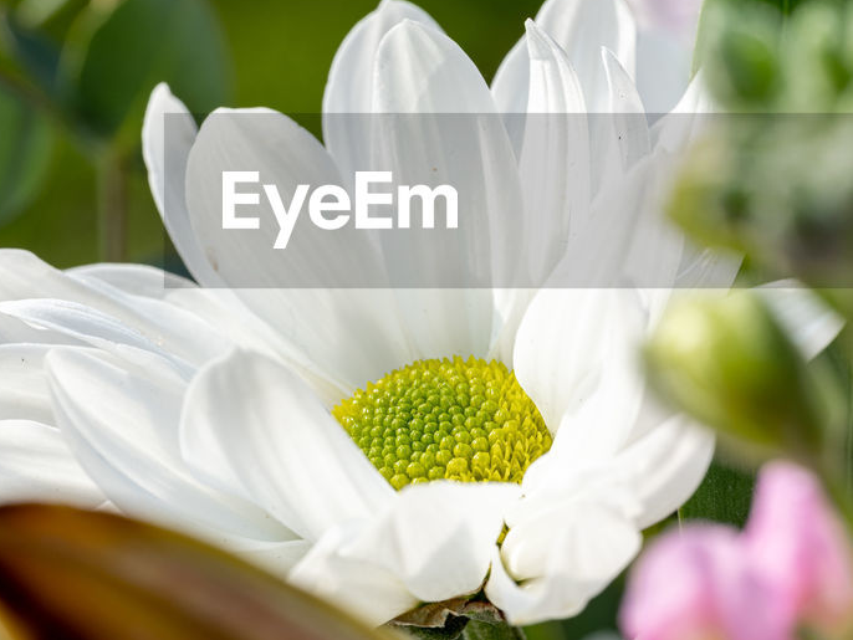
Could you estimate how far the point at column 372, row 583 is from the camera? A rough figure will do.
~20 centimeters

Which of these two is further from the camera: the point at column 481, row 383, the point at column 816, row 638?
the point at column 481, row 383

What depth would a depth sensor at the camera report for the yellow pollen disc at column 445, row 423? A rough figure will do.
~23 centimeters

